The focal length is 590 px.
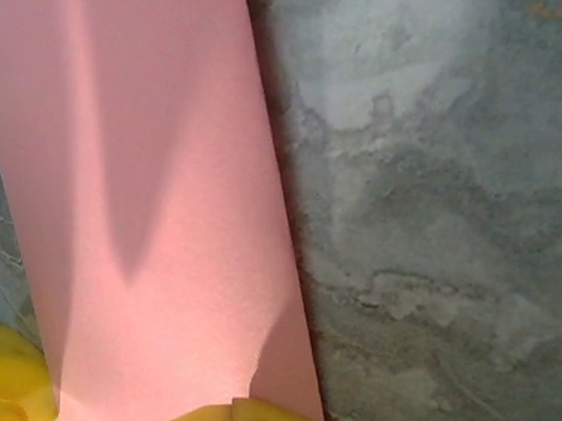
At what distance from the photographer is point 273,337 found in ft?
0.278

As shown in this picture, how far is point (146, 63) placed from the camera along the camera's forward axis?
9.1cm

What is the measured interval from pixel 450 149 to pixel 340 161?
1.4 cm

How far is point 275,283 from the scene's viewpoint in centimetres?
8.2

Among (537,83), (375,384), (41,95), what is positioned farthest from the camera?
(41,95)

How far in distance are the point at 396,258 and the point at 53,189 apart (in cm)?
8.9

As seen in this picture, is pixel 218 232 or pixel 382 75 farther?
pixel 218 232

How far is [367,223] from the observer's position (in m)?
0.069

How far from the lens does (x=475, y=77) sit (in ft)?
0.183

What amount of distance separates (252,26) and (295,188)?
2.1 centimetres

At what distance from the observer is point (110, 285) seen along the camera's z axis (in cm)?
11.9

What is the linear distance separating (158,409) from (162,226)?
4.2cm

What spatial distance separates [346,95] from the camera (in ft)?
0.218

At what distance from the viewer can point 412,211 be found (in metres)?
0.064

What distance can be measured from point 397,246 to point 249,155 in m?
0.024

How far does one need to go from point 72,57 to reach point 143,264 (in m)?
0.041

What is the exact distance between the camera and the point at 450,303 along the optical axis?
63 millimetres

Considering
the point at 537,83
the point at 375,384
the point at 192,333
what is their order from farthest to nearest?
the point at 192,333, the point at 375,384, the point at 537,83

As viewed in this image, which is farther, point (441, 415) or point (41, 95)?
point (41, 95)

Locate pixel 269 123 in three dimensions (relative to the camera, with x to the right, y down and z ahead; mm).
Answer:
(-2, -11, 76)

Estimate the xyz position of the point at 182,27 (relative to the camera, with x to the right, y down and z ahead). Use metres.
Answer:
(-0.014, -0.026, 0.083)

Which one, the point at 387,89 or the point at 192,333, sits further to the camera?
the point at 192,333

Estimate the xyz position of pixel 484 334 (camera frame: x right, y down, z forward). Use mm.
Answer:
(21, 13, 62)
